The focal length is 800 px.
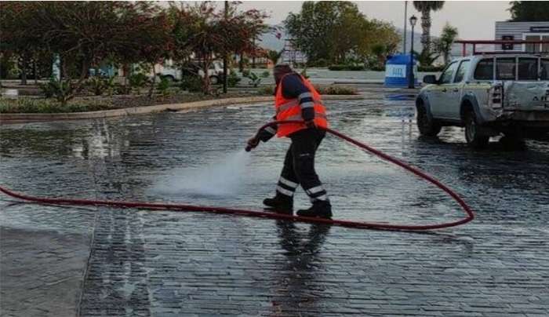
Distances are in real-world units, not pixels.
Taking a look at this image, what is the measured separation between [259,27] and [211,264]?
86.8ft

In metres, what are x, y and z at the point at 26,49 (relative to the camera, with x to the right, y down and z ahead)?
(-8.32, -3.64, 26.77)

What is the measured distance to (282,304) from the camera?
17.4 ft

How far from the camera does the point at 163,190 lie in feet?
32.0

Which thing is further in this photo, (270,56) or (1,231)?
(270,56)

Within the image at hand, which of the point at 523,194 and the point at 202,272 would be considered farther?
the point at 523,194

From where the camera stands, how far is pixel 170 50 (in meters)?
30.0

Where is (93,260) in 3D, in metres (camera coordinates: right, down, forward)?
(-1.44, 0.81, 6.34)

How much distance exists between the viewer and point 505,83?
13.9m

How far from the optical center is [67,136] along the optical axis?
55.1ft

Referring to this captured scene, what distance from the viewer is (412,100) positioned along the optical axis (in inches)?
1314

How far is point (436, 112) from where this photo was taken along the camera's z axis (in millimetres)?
17031

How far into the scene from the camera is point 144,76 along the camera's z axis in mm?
32406

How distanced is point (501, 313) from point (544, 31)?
4524 centimetres

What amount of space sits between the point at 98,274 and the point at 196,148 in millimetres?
8610

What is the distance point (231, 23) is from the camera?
102 ft

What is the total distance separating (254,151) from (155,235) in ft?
22.9

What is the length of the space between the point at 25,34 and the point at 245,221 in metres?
19.2

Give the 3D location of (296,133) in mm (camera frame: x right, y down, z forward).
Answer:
(226, -250, 8086)

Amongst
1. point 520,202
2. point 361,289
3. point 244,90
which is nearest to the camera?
point 361,289

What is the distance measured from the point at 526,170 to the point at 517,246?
5.32m

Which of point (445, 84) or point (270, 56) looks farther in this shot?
point (270, 56)

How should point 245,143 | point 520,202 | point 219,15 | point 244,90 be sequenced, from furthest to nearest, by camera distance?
point 244,90
point 219,15
point 245,143
point 520,202
